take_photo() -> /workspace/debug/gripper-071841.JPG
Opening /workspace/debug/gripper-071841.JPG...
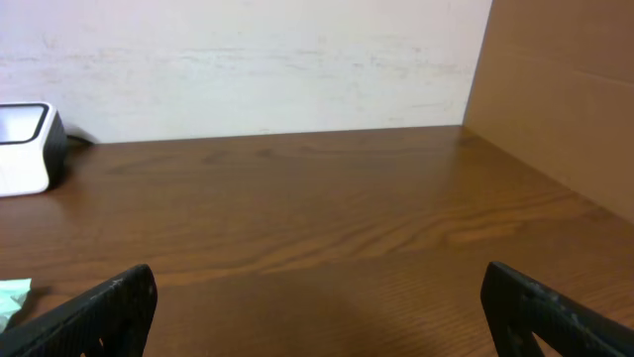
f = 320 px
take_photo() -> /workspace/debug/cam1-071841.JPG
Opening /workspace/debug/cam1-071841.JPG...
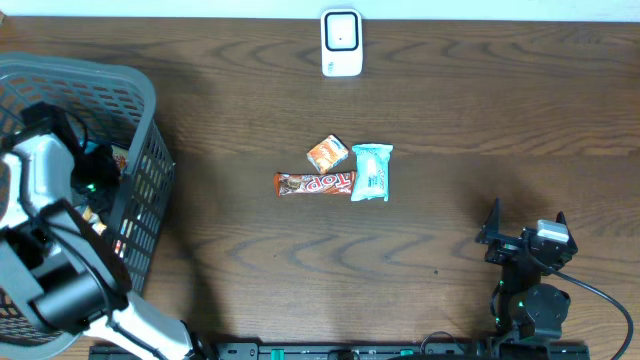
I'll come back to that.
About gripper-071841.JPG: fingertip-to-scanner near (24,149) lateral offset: Left 13.5 in
